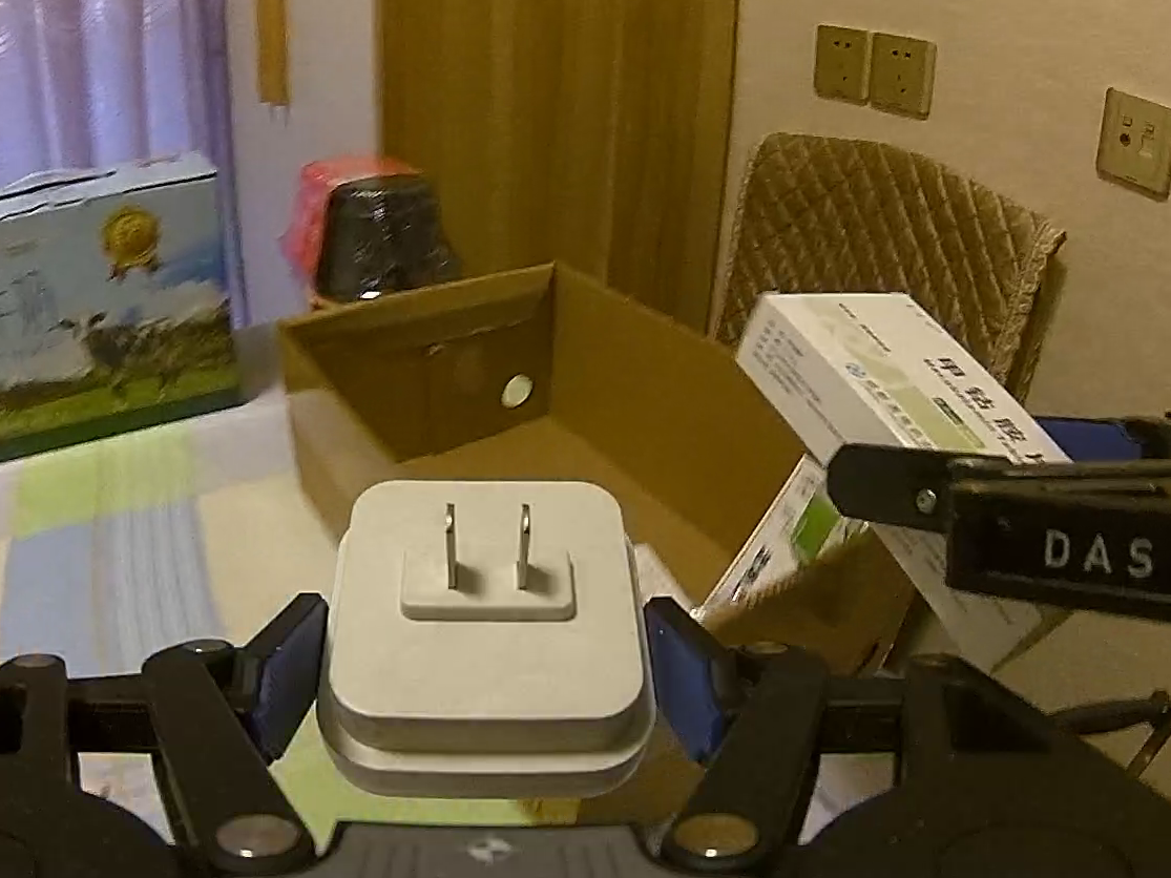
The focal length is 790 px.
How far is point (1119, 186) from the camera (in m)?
0.55
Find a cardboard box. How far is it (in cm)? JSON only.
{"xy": [62, 305], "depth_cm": 53.4}
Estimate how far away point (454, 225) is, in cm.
86.9
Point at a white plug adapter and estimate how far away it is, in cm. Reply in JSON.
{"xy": [488, 655], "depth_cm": 12.9}
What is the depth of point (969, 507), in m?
0.12
